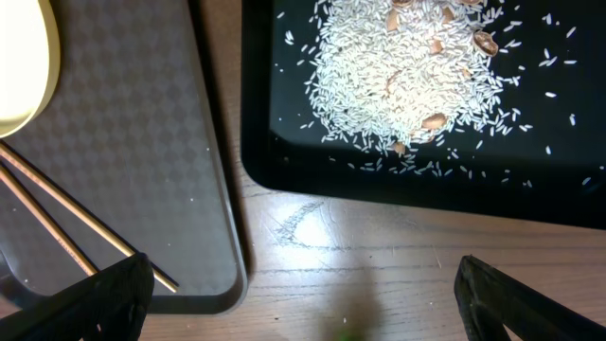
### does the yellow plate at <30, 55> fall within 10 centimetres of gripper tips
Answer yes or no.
no

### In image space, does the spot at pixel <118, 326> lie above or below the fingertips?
below

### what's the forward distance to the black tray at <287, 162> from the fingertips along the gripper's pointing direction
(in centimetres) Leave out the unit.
16.2

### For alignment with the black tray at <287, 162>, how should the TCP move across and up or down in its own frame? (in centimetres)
1.2 to the left, 2.9 down

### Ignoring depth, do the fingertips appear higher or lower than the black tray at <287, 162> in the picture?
lower

